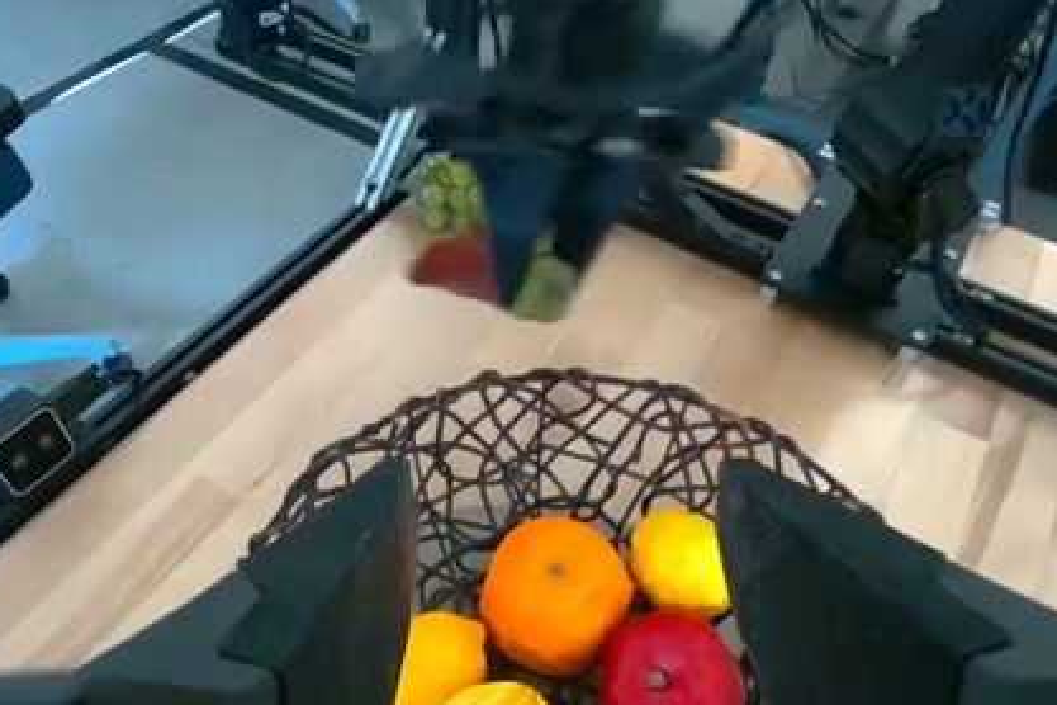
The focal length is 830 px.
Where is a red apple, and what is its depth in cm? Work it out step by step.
Position in the image: (675, 683)
Edge pixels: (602, 687), (743, 687)
Size in pixels = 743 - 602 = 141 px
Physical size ≈ 6.3 cm
Distance from the camera = focal length · physical size / size in pixels = 830 · 6.3 / 141 = 37.1 cm
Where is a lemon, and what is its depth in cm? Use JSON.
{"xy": [680, 574], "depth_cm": 40.9}
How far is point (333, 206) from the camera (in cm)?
202.8
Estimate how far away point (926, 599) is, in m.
0.066
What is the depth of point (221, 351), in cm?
58.2
